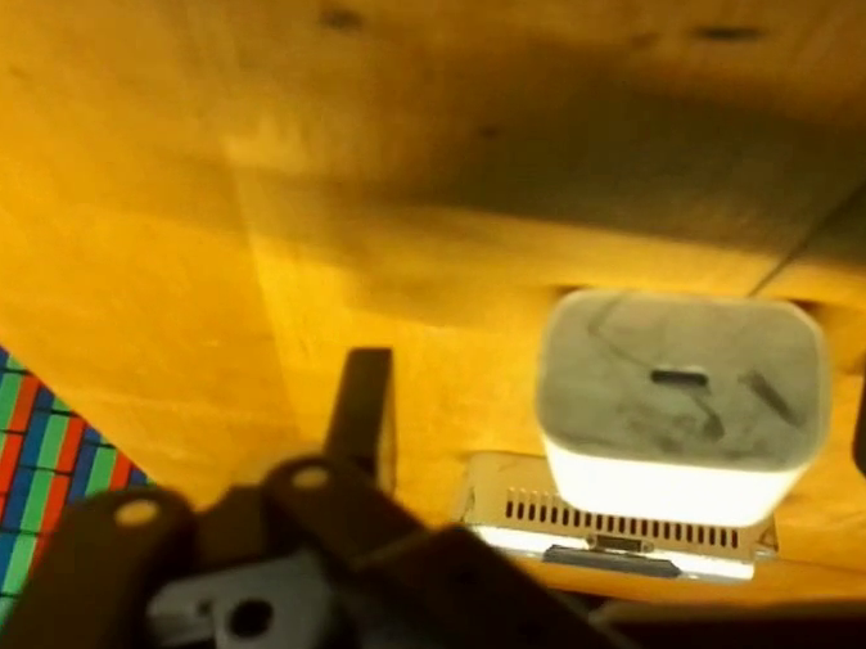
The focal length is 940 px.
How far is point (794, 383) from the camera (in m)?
0.139
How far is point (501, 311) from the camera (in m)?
0.159
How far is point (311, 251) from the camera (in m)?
0.146
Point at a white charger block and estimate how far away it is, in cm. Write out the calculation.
Location: (682, 377)
Endpoints: (536, 398), (827, 418)
Size in the image = sqrt((827 - 536)**2 + (418 - 398)**2) = 292 px
Actual size ~ 4.3 cm
Depth = focal length * actual size / size in the image = 940 * 4.3 / 292 = 13.8 cm
